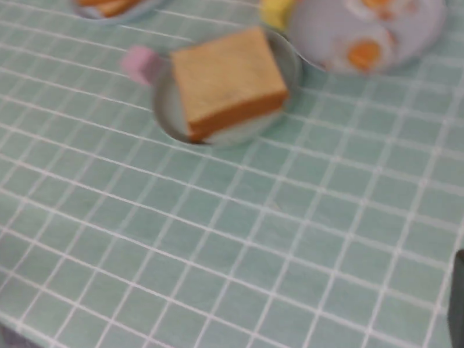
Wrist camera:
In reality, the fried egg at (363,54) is 8.5 cm wide.
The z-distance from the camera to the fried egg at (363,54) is 62.5 cm.
